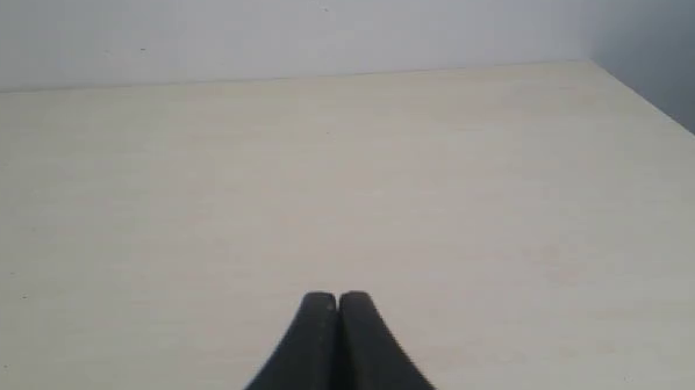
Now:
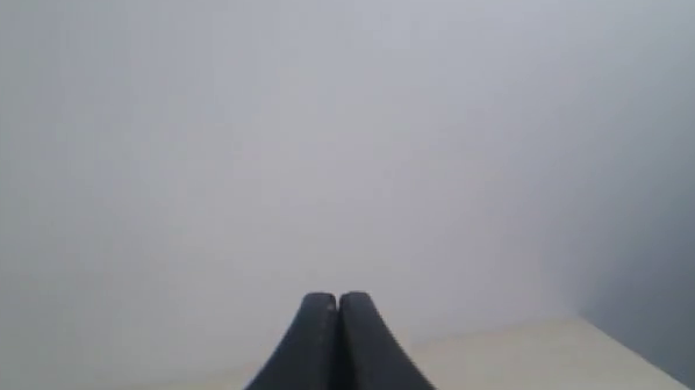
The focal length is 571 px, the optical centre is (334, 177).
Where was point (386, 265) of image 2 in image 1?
out of view
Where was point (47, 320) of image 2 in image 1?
[10, 5]
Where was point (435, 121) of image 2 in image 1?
out of view
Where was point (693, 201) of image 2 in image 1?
out of view
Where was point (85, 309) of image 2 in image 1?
out of view
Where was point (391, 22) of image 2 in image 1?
out of view
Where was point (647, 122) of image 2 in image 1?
out of view
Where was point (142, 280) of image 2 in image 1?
out of view
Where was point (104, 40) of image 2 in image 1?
out of view
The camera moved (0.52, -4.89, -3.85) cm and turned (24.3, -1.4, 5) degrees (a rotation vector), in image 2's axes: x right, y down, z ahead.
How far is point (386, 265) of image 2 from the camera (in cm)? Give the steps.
Match in image 1: out of view, so can't triangulate
Depth ≈ 67.7 cm
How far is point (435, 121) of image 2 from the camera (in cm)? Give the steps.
Match in image 1: out of view, so can't triangulate
Depth ≈ 63.9 cm
